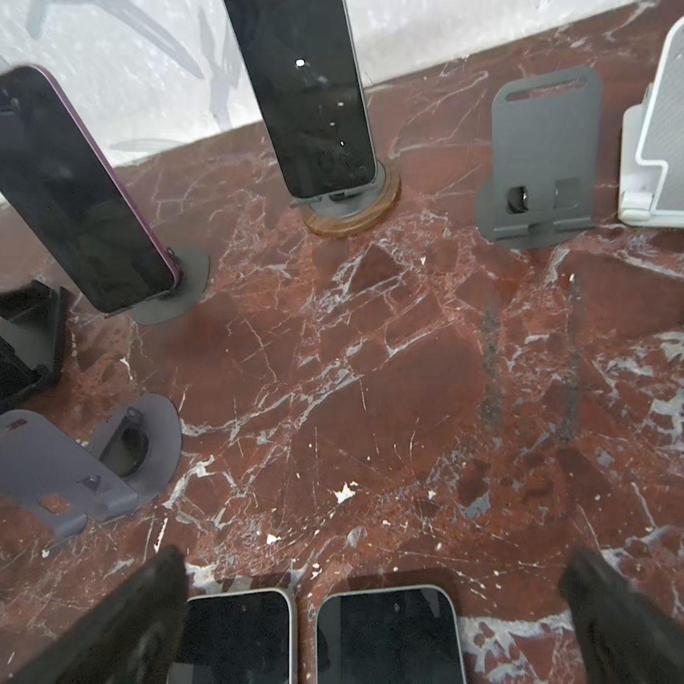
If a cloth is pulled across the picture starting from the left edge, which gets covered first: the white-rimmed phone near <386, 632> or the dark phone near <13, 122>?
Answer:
the dark phone
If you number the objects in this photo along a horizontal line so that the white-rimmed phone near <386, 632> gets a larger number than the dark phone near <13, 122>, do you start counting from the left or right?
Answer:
left
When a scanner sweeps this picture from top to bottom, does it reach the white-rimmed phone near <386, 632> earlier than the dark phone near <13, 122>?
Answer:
no
